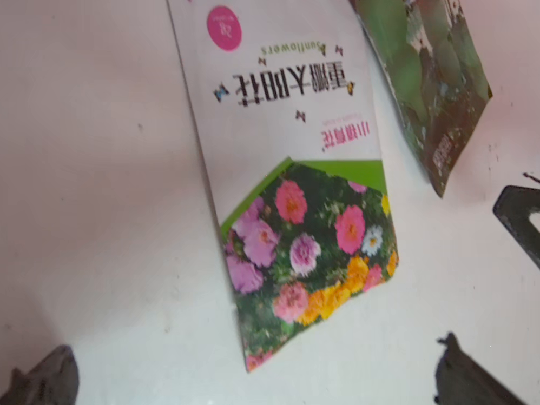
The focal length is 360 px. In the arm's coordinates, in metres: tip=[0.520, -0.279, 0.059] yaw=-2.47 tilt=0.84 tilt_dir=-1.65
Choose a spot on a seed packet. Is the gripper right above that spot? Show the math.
Seed packet: at (273, 50)
Where the gripper would land: (185, 327)
Offset right in the picture ≈ 0.037 m
Offset up in the picture ≈ 0.101 m
Picture right, in the arm's axes = (cos(yaw), sin(yaw)) = (cos(-2.47), sin(-2.47)) = (-0.783, -0.622)
Picture up, in the arm's axes = (-sin(yaw), cos(yaw)) = (0.622, -0.783)
Move = offset right * picture right + offset up * picture up = 0.037 * (-0.783, -0.622) + 0.101 * (0.622, -0.783) = (0.034, -0.102) m
Target = tip + move = (0.520, -0.279) + (0.034, -0.102) = (0.554, -0.381) m
Distance to move = sqrt(0.034^2 + (-0.102)^2) = 0.108 m
Lined up (within 0.02 m)? 0.108 >= 0.02, so no
